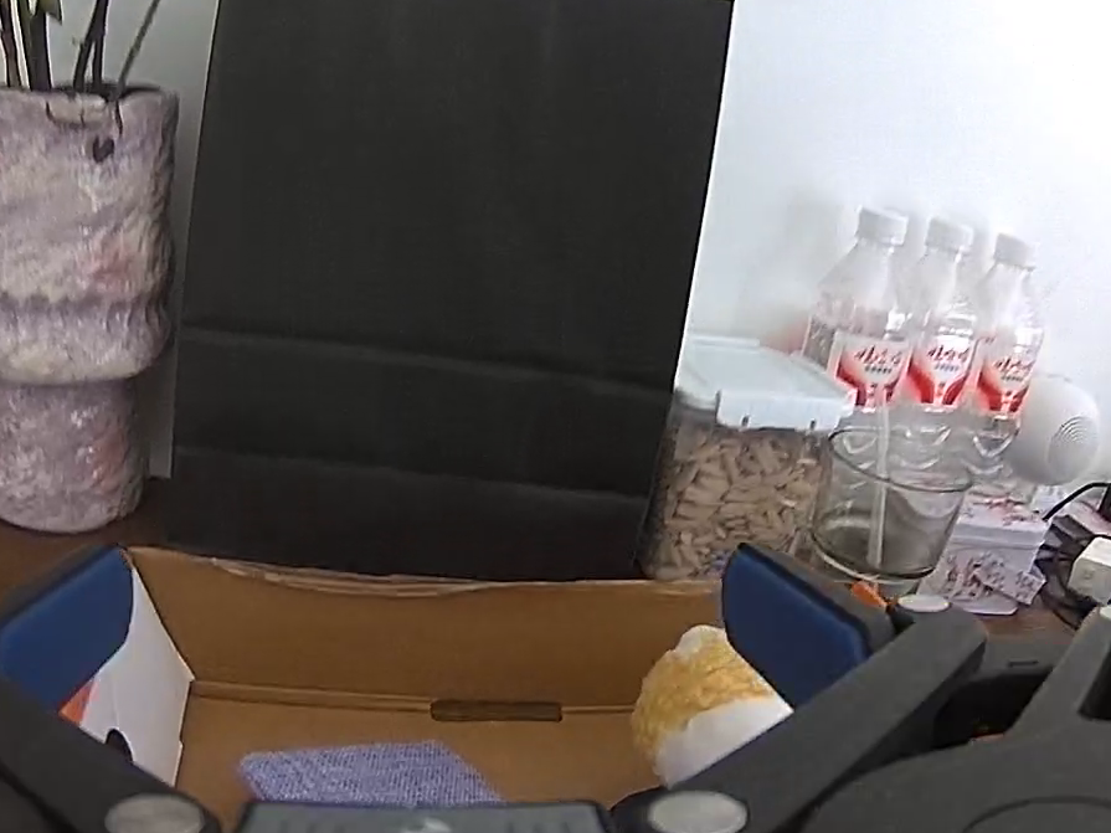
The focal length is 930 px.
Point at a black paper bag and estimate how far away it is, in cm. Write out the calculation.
Location: (453, 164)
Opposite edges: (200, 153), (700, 215)
Size in pixels = √((700 − 200)² + (215 − 153)²) = 504 px
Actual size ≈ 24.8 cm
Distance = focal length × actual size / size in pixels = 930 × 24.8 / 504 = 45.8 cm
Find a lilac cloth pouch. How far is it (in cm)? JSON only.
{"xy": [344, 775], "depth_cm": 30.0}
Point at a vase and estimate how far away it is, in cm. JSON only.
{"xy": [53, 255], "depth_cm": 43.0}
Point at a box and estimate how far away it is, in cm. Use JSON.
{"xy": [205, 663], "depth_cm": 36.9}
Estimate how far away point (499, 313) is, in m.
0.462
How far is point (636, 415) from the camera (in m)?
0.472
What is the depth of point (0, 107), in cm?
40.7
